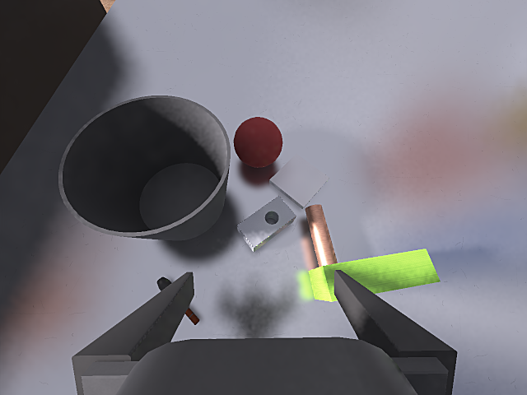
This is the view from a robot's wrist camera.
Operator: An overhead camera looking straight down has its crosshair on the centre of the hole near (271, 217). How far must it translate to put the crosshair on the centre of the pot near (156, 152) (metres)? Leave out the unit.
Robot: 0.11
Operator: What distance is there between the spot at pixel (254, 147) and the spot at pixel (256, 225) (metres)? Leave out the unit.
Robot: 0.09
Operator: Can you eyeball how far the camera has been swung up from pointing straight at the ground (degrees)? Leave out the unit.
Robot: 23
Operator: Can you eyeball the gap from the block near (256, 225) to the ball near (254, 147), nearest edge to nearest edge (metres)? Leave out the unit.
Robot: 0.04
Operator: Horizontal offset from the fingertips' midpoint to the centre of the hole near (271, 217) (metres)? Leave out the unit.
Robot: 0.07
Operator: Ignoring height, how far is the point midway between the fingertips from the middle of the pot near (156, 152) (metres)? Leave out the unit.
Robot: 0.14
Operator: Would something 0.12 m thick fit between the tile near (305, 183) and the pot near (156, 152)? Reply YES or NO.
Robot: NO
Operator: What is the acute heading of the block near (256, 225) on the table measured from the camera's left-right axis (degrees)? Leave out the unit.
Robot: 38
